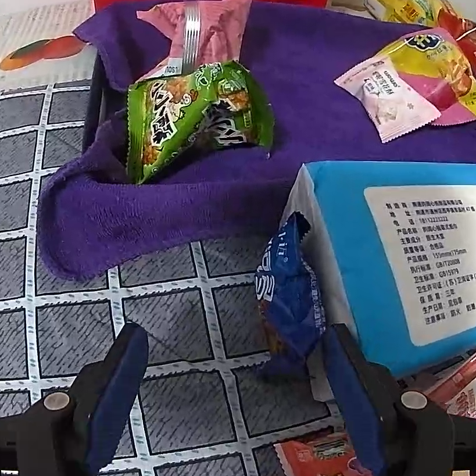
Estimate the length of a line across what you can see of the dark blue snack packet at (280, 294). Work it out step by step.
True span ≈ 2.3 cm
Edges: (256, 296), (319, 291)
Span in pixels = √((319 - 256)² + (296 - 291)²) = 63 px
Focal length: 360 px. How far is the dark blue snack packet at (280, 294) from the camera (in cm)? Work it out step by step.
Depth = focal length × true span / span in pixels = 360 × 2.3 / 63 = 13.1 cm
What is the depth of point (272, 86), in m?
0.24
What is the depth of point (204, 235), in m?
0.17
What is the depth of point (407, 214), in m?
0.13
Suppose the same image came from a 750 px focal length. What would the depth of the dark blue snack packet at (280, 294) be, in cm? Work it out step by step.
Depth = focal length × true span / span in pixels = 750 × 2.3 / 63 = 27.4 cm
